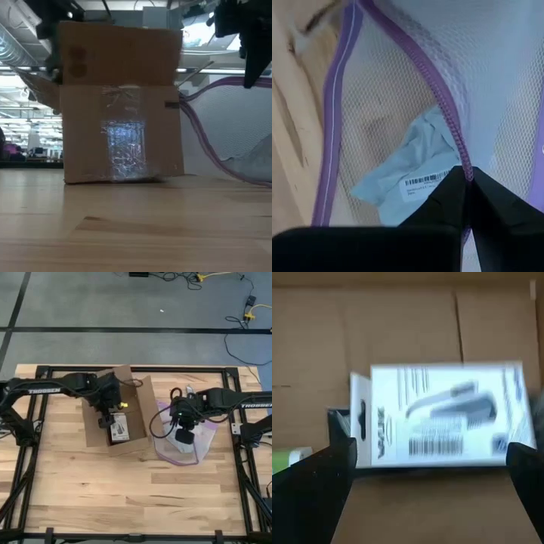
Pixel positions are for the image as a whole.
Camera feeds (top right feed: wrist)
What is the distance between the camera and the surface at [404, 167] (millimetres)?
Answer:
244 millimetres
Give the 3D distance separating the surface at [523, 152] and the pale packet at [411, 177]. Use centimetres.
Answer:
11.5 centimetres
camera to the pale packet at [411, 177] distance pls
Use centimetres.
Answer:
24.4 centimetres
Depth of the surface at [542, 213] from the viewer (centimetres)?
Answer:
6.0 centimetres
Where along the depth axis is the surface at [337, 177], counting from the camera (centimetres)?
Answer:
26.8 centimetres
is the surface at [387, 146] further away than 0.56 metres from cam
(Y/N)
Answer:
N
